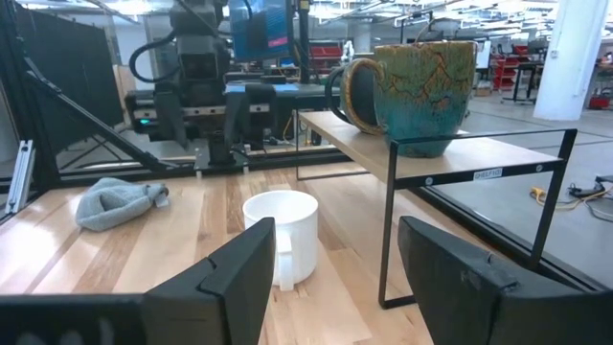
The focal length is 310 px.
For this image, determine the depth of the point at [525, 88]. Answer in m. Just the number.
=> 5.050
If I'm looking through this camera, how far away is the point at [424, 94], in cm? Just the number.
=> 29.6
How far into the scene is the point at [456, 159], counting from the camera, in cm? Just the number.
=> 33.1
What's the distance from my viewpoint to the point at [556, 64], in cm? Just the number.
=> 413.0
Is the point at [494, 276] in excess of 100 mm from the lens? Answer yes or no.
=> No
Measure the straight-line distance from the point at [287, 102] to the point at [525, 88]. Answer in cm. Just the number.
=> 547.0
